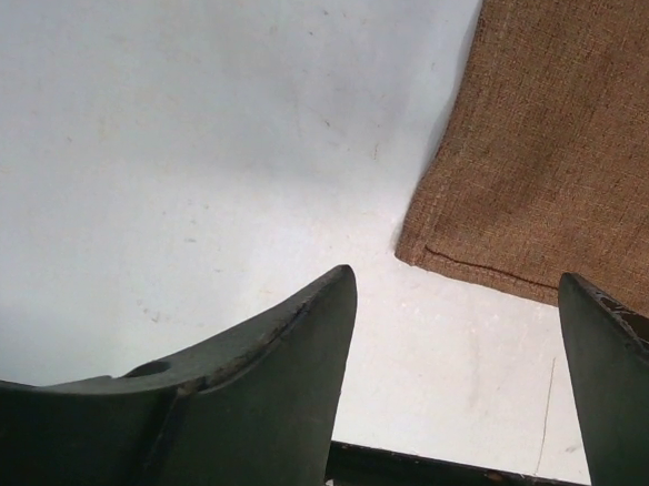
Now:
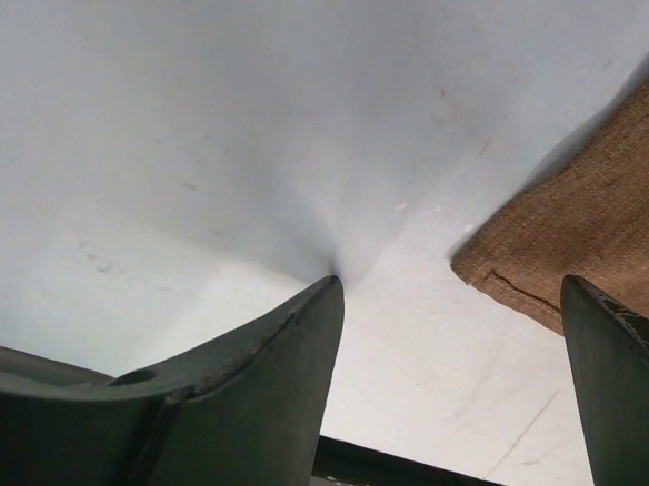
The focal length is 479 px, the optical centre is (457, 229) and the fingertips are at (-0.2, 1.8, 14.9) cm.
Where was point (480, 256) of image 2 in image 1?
[410, 238]
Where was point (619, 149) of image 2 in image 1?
[474, 122]
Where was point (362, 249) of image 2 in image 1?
[324, 258]
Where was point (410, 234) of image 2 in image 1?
[353, 236]
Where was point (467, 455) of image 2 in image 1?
[503, 447]
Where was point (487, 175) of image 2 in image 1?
[388, 173]
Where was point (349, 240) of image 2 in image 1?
[311, 253]
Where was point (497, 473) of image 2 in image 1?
[544, 465]
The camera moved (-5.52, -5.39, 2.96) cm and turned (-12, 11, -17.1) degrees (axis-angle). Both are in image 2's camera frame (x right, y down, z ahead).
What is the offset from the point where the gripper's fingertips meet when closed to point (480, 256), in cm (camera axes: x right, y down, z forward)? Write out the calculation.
In image 1: (410, 238)
Lens distortion: small
Corrected for the turn = (410, 238) rotated by (12, -11, 17.1) degrees = (328, 107)
Disparity in x = 328 - 480 = -152 px
Pixels from centre = 328 - 457 = -129 px
Depth = (focal length * move right - pixels from centre * move ahead) / disparity = (479 * (-5.52) - (-129) * 2.96) / (-152) = (-2644.08 - (-381.84)) / (-152) = -2262.24 / (-152) = 14.9 cm
Right of the camera = (x - centre x) * depth / focal length = (480 - 457) * 14.9 / 479 = 0.7 cm
Down from the camera = (y - centre y) * depth / focal length = (256 - 229) * 14.9 / 479 = 0.8 cm
From the fingertips = (right, down, depth) - fingertips = (0.7, 0.8, 14.9) - (-0.2, 1.8, 14.9) = (0.9, -1.0, 0.0) cm
Between the fingers? maybe
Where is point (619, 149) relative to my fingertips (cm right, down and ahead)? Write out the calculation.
In image 1: (474, 122)
Lens distortion: small
Corrected for the turn = (474, 122) rotated by (12, -11, 17.1) degrees = (430, 7)
Disparity in x = 430 - 619 = -189 px
Pixels from centre = 430 - 457 = -27 px
Depth = (focal length * move right - pixels from centre * move ahead) / disparity = (479 * (-5.52) - (-27) * 2.96) / (-189) = (-2644.08 - (-79.92)) / (-189) = -2564.16 / (-189) = 13.6 cm
Right of the camera = (x - centre x) * depth / focal length = (619 - 457) * 13.6 / 479 = 4.6 cm
Down from the camera = (y - centre y) * depth / focal length = (149 - 229) * 13.6 / 479 = -2.3 cm
From the fingertips = (right, down, depth) - fingertips = (4.6, -2.3, 13.6) - (-0.2, 1.8, 14.9) = (4.8, -4.1, -1.3) cm
Between the fingers? no
